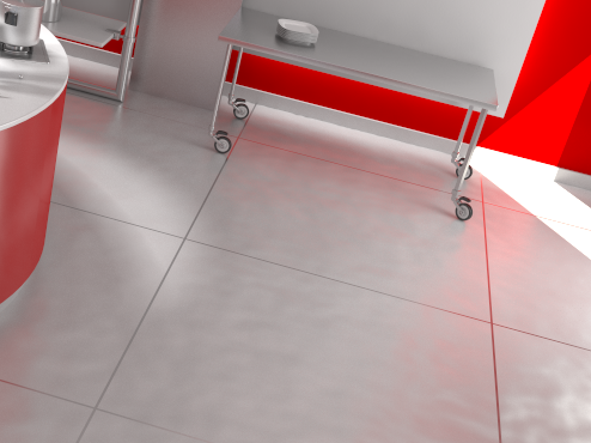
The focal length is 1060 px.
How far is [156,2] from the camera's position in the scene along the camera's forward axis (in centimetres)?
656

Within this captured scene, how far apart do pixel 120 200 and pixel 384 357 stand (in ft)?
5.31

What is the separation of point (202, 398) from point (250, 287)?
947 mm

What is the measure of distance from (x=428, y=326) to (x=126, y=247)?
1435 millimetres

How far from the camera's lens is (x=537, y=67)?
268 inches

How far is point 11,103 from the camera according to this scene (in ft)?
12.4

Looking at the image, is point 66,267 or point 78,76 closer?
point 66,267

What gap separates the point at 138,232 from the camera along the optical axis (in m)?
5.05

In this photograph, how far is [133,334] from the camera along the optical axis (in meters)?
4.24

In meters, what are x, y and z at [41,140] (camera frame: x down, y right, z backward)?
(-0.30, -0.95, -3.93)

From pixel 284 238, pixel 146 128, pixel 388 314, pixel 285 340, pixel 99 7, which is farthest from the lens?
pixel 99 7

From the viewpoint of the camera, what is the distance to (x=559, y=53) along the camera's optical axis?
6.77 metres

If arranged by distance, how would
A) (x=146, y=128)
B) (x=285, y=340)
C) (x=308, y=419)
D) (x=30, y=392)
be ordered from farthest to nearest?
(x=146, y=128), (x=285, y=340), (x=308, y=419), (x=30, y=392)

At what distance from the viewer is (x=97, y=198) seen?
17.3 ft

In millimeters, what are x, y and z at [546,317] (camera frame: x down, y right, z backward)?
(469, 1201, -5275)

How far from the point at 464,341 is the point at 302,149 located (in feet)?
6.83

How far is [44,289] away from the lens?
4.39 m

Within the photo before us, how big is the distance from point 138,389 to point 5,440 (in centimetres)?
60

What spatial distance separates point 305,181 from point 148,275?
1.64 m

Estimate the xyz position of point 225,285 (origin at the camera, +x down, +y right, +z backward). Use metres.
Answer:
(0.29, -0.32, -4.79)

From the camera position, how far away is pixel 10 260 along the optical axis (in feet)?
13.1

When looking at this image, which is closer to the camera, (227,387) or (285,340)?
(227,387)

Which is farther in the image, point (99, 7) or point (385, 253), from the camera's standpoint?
point (99, 7)
